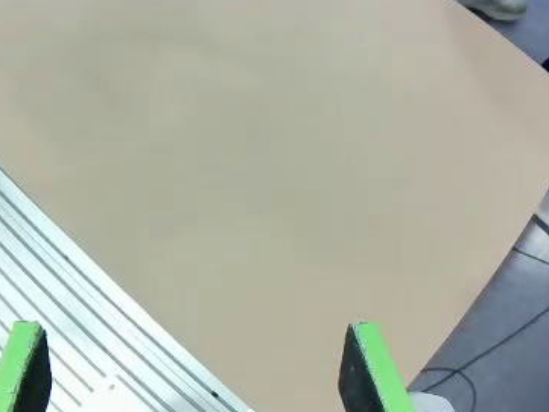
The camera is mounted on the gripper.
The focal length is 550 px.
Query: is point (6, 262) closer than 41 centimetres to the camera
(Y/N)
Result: N
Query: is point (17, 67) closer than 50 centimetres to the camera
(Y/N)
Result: N
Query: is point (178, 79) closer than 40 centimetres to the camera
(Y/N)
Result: N
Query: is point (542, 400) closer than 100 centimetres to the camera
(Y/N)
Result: N
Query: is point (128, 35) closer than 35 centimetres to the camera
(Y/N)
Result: N
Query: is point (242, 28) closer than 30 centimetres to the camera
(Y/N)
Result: N
